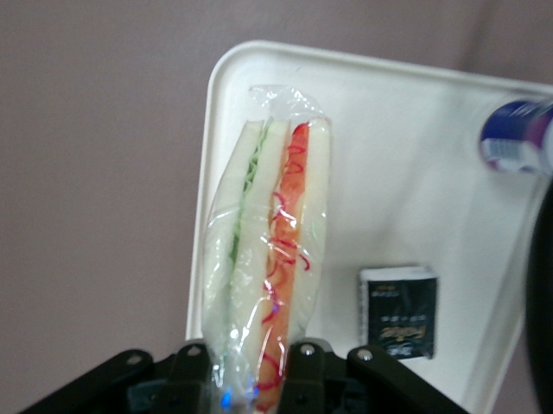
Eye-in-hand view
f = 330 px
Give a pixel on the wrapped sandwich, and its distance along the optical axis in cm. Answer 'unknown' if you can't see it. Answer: [267, 251], 13.0 cm
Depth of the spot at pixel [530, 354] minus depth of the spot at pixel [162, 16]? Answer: -5.0 cm
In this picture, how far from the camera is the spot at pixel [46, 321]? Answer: 28.1 cm
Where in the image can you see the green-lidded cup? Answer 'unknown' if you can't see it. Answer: unknown
